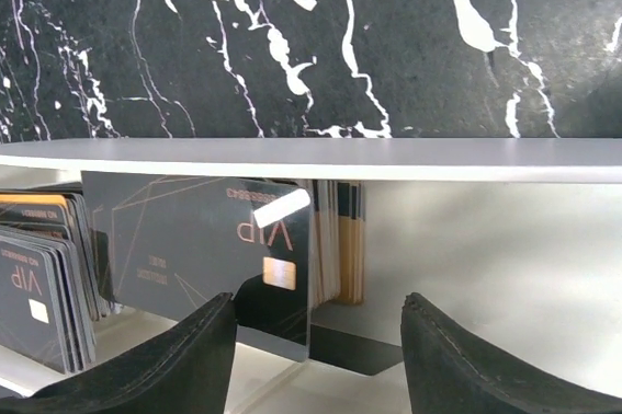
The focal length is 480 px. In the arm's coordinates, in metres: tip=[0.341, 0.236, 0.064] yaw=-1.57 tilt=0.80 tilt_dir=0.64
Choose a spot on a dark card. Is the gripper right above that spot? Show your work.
Dark card: at (182, 246)
Going straight down, the gripper lands at: (318, 304)
Error right in the picture ≈ -0.045 m
Error up in the picture ≈ 0.016 m
Picture right, in the arm's axes = (cos(yaw), sin(yaw)) = (cos(-1.57), sin(-1.57)) = (0.001, -1.000)
Picture up, in the arm's axes = (-sin(yaw), cos(yaw)) = (1.000, 0.001)
Move = error right · picture right + error up · picture up = -0.045 · (0.001, -1.000) + 0.016 · (1.000, 0.001) = (0.016, 0.045) m
New position = tip + move = (0.341, 0.236) + (0.016, 0.045) = (0.357, 0.281) m
Distance to move = √(0.016² + 0.045²) = 0.048 m
Lined up (within 0.02 m)? 0.048 ≥ 0.02, so no
